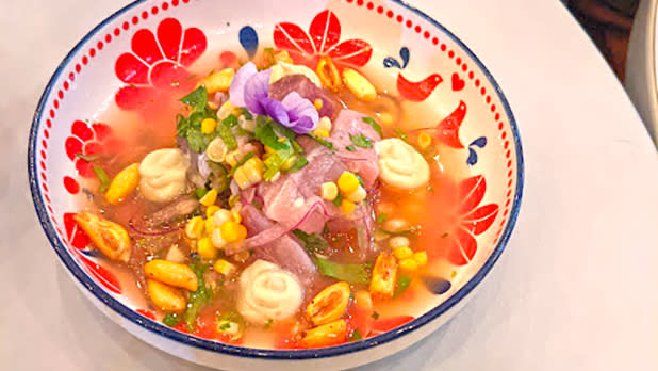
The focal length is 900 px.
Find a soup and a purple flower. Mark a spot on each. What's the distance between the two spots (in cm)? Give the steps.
Soup: at (273, 206), depth: about 36.1 cm
Purple flower: at (263, 105), depth: about 35.7 cm
Gap in the image plane: about 4.1 cm
Depth gap = 36.1 - 35.7 = 0.4 cm
Distance = sqrt(gap in the image plane^2 + depth gap^2) = sqrt(4.1^2 + 0.4^2) = 4.1 cm
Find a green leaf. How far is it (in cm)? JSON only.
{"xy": [344, 271], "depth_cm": 36.9}
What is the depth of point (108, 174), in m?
0.397
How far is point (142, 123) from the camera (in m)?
0.422
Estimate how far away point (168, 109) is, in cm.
43.1
